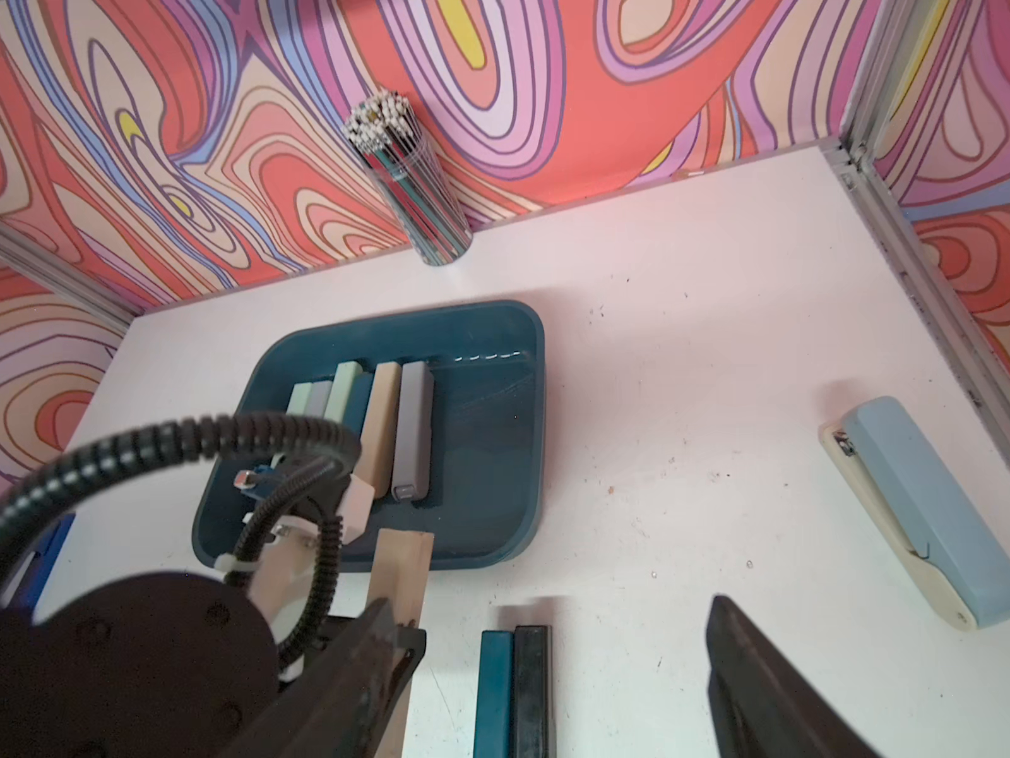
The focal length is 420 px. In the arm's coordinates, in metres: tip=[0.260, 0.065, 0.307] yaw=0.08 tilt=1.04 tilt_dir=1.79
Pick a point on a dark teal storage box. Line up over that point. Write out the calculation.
Dark teal storage box: pixel (480, 343)
Spot straight below the gripper: (640, 653)
Offset right in the picture ≈ -0.157 m
Offset up in the picture ≈ 0.286 m
Picture right, in the arm's axes = (cos(yaw), sin(yaw)) = (cos(0.08), sin(0.08)) = (0.997, 0.080)
Picture up, in the arm's axes = (-sin(yaw), cos(yaw)) = (-0.080, 0.997)
Move = offset right × picture right + offset up × picture up = -0.157 × (0.997, 0.080) + 0.286 × (-0.080, 0.997) = (-0.179, 0.273) m
New position = tip + move = (0.260, 0.065) + (-0.179, 0.273) = (0.081, 0.338) m
Distance to move = √((-0.179)² + 0.273²) = 0.326 m
Lined up already (within 0.02 m)? 0.326 ≥ 0.02, so no
